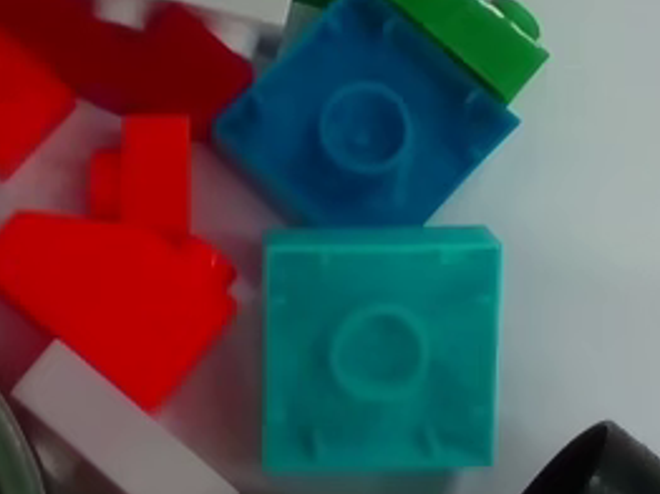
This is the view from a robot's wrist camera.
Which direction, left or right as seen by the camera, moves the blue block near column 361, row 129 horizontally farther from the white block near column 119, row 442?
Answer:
right
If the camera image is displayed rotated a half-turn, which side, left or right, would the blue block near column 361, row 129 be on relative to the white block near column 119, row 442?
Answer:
left
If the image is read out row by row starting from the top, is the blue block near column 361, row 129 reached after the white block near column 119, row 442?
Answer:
no
